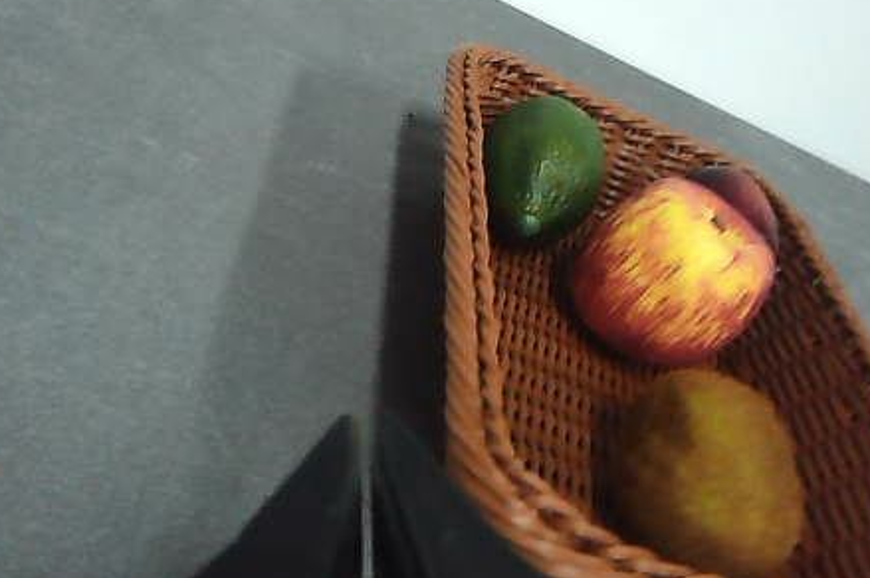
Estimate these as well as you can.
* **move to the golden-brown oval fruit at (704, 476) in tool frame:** 99mm to the right, then 93mm down, then 121mm forward.
